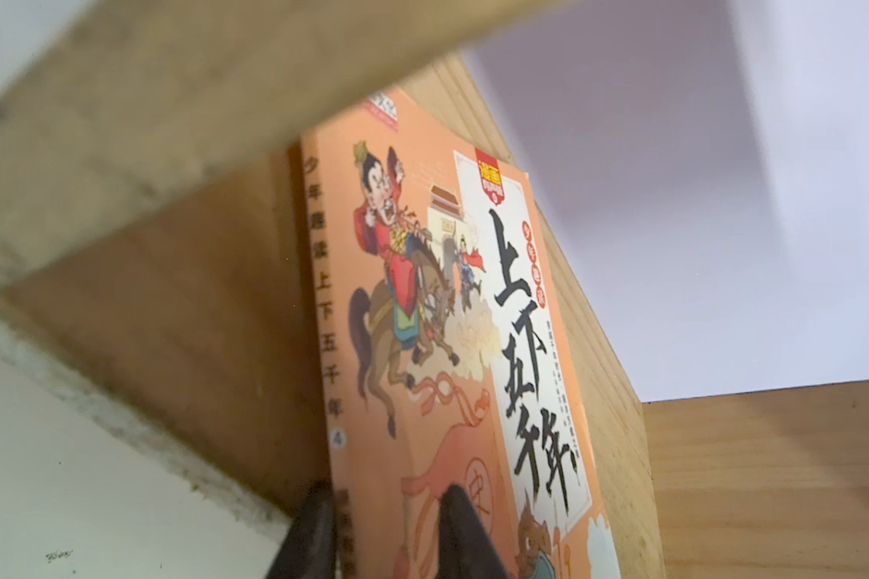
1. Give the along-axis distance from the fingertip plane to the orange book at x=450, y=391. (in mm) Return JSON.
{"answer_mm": 31}
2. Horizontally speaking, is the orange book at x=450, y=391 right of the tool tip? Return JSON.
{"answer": true}
